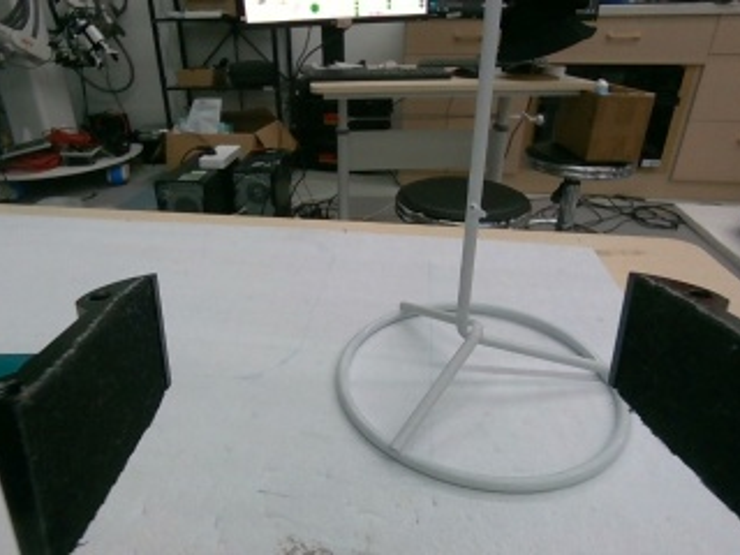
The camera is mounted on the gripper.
Q1. what is distance of the desk at <447, 89> to the camera
[meters] Just the number.
A1. 1.38

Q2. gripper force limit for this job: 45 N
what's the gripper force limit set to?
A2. 45 N

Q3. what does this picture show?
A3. a pale metal stand with a round wire base sits on a white-covered table between two dark gripper fingers, with a cluttered lab behind it.

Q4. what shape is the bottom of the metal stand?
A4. a round ring

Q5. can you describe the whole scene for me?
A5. two dark gripper fingers reach in from the sides over a table with a white covering, and a thin upright stand is on the table between them. behind it there's a messy workspace with a desk, a lit screen, round black stools, cardboard boxes and cables on the floor. part of a robot arm is visible at the upper left.

